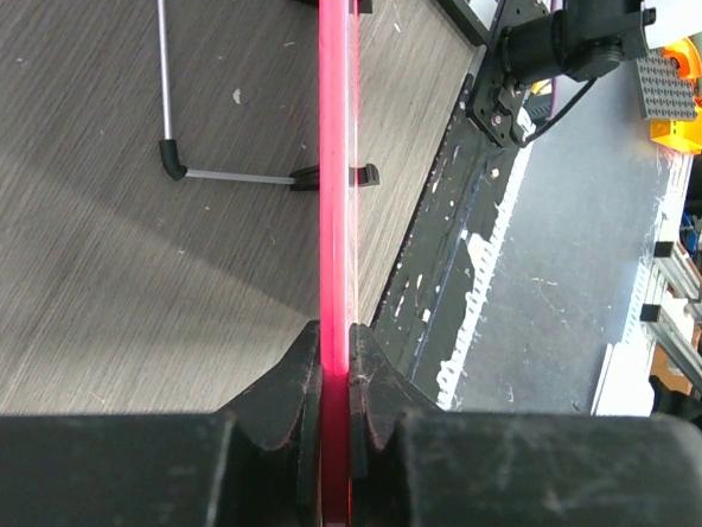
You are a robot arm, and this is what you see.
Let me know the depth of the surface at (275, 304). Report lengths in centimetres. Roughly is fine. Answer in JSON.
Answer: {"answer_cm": 38}
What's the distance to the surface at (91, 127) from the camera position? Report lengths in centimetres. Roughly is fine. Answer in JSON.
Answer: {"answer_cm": 30}
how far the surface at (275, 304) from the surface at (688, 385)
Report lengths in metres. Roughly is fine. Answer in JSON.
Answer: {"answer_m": 0.91}
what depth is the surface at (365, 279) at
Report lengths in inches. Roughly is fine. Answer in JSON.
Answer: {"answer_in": 17}
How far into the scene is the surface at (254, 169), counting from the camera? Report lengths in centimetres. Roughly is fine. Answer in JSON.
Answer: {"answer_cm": 37}
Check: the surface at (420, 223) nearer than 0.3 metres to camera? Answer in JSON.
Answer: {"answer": false}
